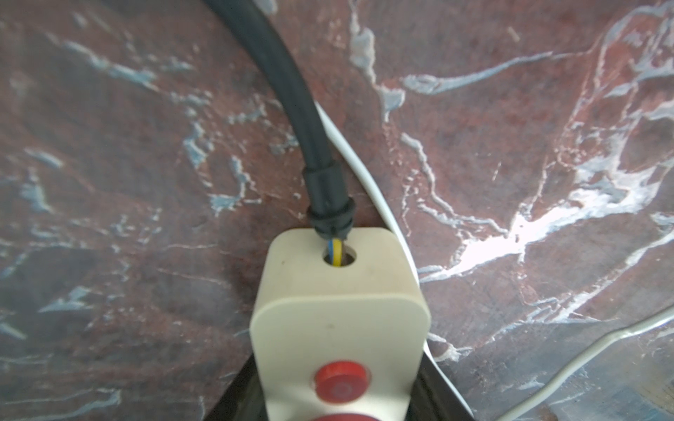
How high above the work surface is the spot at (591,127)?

It's 0.0 in up.

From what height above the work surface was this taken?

It's 2.7 in up.

